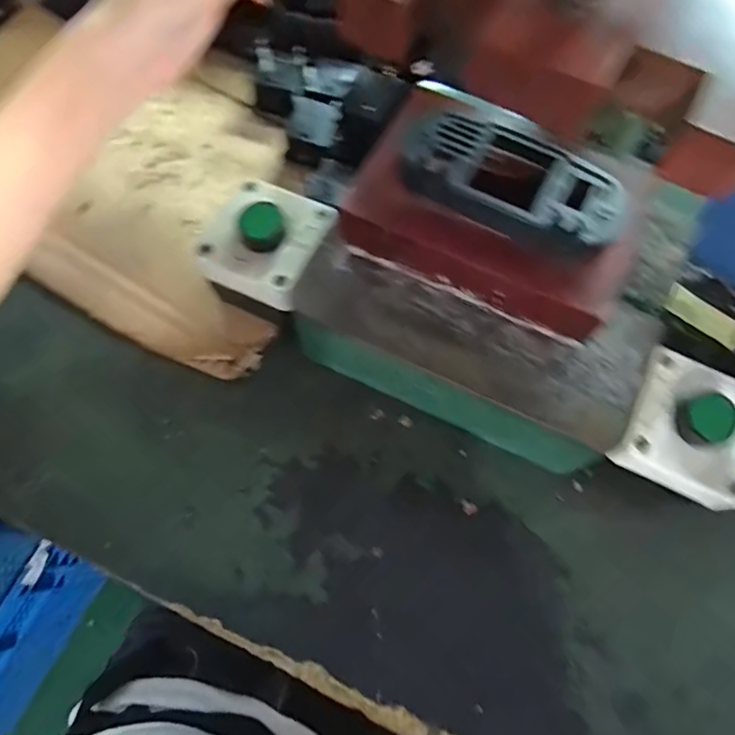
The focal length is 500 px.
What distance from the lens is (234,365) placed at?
326 millimetres

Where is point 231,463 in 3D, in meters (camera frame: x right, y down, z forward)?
(-0.085, 0.060, 0.314)

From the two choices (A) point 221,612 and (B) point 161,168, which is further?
(B) point 161,168

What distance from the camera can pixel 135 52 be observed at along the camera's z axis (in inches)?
10.57

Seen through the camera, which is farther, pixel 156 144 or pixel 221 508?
pixel 156 144

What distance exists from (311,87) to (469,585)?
0.358m

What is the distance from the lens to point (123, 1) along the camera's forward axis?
0.840 ft

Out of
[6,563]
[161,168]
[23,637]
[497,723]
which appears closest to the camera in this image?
[497,723]

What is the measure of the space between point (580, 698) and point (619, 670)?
2.7cm

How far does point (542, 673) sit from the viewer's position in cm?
27.5

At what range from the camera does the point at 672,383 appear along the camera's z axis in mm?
270

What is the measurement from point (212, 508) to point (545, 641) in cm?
20.7

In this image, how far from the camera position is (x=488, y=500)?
1.007 feet

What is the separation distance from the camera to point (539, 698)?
27.1cm

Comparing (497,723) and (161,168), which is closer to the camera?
(497,723)

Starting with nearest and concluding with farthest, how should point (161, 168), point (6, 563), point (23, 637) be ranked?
point (161, 168)
point (6, 563)
point (23, 637)

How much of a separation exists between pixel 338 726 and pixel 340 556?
0.173m

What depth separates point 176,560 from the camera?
0.292 metres

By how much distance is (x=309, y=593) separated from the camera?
286mm

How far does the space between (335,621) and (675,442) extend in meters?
0.208

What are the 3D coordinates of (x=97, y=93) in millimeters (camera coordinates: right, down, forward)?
(-145, -148, 270)

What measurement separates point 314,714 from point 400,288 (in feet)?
1.029

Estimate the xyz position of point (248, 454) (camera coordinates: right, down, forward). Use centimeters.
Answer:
(-7.5, 5.5, 31.6)
